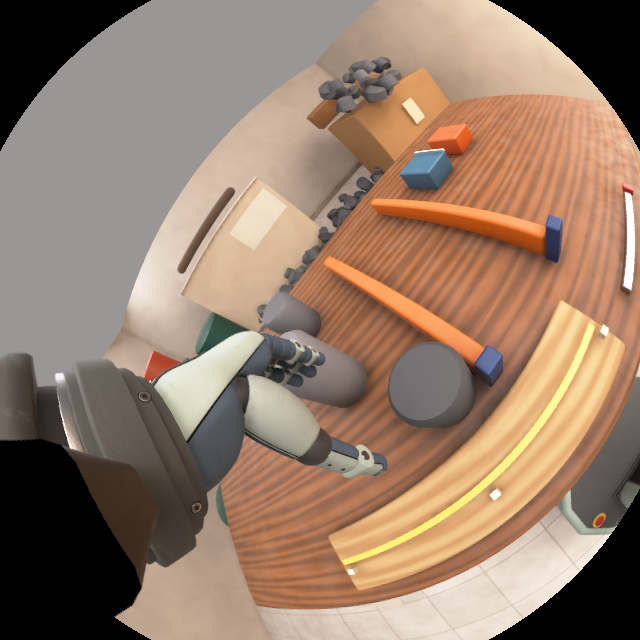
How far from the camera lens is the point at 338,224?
2.035 m

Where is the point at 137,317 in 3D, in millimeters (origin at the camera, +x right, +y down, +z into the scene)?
(-2815, -39, 2538)

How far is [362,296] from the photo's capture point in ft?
1.290

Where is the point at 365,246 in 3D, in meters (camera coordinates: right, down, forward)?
(0.100, -0.162, 0.454)

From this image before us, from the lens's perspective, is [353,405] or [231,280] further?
[231,280]

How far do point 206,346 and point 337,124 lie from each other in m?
2.683

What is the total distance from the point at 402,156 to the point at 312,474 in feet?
2.764

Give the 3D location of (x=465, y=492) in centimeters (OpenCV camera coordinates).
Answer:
(13.7, 16.2, 12.6)

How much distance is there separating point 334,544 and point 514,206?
1.814 ft

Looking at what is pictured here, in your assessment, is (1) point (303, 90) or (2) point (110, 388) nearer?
(2) point (110, 388)

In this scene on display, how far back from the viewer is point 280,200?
6.445 ft

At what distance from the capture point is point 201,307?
2.941 metres

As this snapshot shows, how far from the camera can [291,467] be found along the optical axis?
32.6cm

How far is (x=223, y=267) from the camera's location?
2063 mm

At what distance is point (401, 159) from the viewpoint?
0.514 meters

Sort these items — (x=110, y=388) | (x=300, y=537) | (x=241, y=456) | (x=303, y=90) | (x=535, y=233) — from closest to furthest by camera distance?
1. (x=110, y=388)
2. (x=535, y=233)
3. (x=300, y=537)
4. (x=241, y=456)
5. (x=303, y=90)

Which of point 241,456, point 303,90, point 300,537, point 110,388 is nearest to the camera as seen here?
point 110,388

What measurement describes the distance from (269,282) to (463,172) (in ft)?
7.241

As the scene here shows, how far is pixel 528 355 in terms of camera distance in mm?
155

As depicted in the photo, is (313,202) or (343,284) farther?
(313,202)

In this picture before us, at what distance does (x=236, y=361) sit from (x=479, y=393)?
0.786 ft

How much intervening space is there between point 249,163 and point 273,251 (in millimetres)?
1422

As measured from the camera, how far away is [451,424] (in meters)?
0.171
